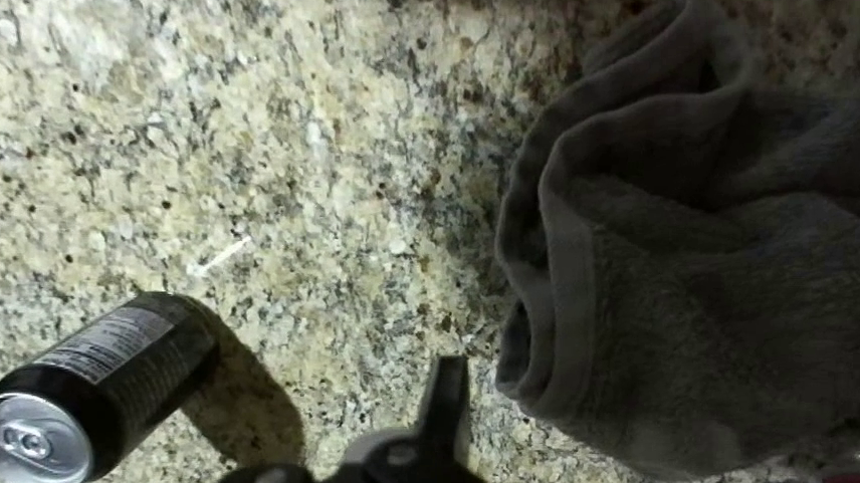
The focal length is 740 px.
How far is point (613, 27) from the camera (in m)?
0.37
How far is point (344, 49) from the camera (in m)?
0.38
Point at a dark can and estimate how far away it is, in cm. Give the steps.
Position in the image: (95, 396)
Opposite edges: (67, 336), (135, 446)
Size in pixels = √((135 - 67)² + (446 - 336)²) = 129 px
Real size ≈ 6.4 cm
Distance = focal length · real size / size in pixels = 740 · 6.4 / 129 = 36.7 cm
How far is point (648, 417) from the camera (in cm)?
32.8
